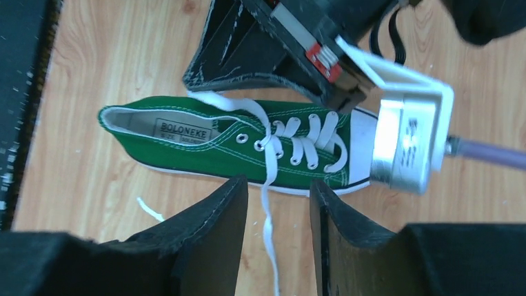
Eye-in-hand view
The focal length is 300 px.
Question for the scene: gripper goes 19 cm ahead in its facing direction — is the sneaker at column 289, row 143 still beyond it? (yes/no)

no

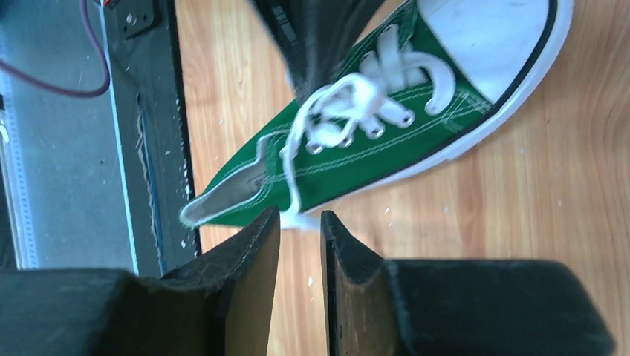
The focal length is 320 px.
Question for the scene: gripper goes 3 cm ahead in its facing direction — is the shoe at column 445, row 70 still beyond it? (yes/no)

yes

